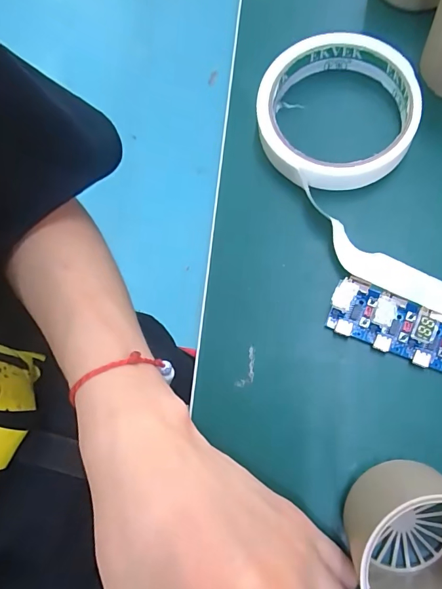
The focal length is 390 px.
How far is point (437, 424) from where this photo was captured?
0.18 meters

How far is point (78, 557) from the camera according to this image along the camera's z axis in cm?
28.0

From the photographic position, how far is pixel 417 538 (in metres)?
0.16

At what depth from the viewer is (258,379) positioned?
20.6 centimetres

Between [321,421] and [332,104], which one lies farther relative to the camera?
[332,104]

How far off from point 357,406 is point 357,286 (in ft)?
0.21

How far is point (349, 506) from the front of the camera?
0.18m

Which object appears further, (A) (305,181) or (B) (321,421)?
(A) (305,181)

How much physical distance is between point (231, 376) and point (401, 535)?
0.378 feet

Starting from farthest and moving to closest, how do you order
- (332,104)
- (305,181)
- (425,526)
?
(332,104) → (305,181) → (425,526)

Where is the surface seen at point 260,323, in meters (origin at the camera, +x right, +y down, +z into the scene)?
(0.023, 0.018, 0.216)

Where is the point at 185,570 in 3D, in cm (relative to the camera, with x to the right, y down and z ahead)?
(-1.2, 10.1, 13.4)

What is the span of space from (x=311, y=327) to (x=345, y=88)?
0.532 ft

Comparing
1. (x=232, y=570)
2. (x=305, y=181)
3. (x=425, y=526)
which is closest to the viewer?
(x=232, y=570)

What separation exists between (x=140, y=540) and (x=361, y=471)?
4.27 inches

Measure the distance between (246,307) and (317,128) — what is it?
0.15 metres

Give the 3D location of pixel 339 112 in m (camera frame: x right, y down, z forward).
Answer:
(0.083, -0.121, 0.276)

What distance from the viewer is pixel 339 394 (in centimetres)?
19.6

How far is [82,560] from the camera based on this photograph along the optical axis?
0.917ft

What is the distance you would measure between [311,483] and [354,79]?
0.804 feet

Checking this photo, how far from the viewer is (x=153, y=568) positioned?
5.41 inches

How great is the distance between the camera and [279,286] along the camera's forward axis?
22.2 cm

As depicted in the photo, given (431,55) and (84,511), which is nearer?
(431,55)
